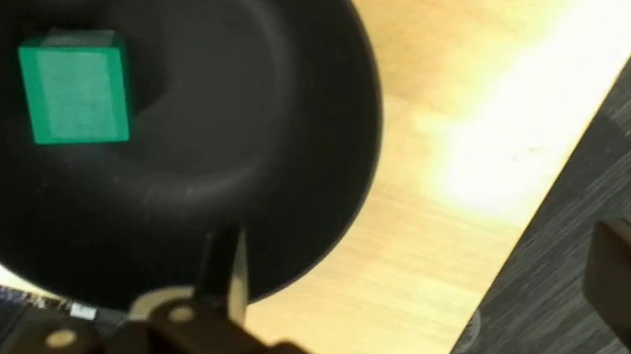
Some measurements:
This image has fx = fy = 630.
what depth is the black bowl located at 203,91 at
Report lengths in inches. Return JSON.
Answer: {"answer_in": 11.1}
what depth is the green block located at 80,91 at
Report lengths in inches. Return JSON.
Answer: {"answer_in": 9.8}
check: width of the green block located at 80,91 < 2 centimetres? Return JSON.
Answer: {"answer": false}
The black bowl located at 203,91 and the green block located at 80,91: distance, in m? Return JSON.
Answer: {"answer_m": 0.054}
